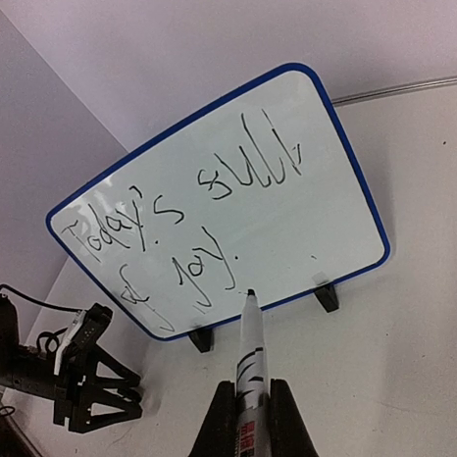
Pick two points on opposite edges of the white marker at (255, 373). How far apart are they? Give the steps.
Real size ~ 1.0 cm
Edges: (235, 373), (268, 373)
Apparent size = 268 - 235 = 33 px
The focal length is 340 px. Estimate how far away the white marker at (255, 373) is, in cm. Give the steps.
Depth = focal length * real size / apparent size = 340 * 1.0 / 33 = 10.3 cm
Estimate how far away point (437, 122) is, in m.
0.417
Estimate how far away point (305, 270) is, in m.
0.322
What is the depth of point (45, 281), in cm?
71.2
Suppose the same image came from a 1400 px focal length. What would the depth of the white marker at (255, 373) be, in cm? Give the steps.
Depth = focal length * real size / apparent size = 1400 * 1.0 / 33 = 42.4 cm
